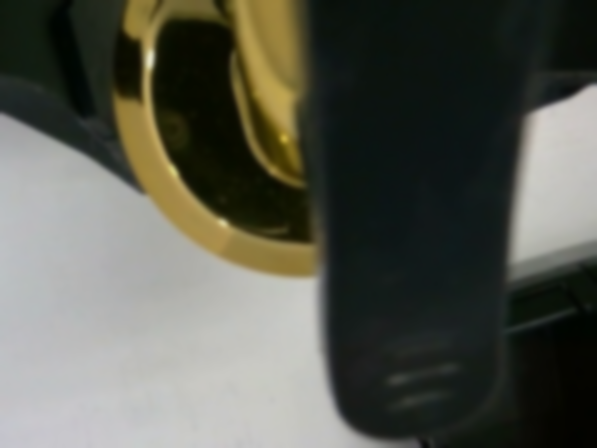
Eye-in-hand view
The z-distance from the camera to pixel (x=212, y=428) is 33.1 cm.
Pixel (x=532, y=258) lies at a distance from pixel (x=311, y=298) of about 14.4 cm.
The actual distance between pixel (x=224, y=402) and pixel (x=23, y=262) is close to 15.6 cm.
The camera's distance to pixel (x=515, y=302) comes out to 30.3 cm.
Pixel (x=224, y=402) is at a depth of 32.8 cm.
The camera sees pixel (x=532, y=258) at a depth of 33.4 cm.
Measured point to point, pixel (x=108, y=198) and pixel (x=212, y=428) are 16.7 cm apart.
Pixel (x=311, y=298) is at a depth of 32.1 cm.
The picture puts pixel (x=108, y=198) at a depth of 29.5 cm.
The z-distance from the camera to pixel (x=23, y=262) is 29.5 cm.
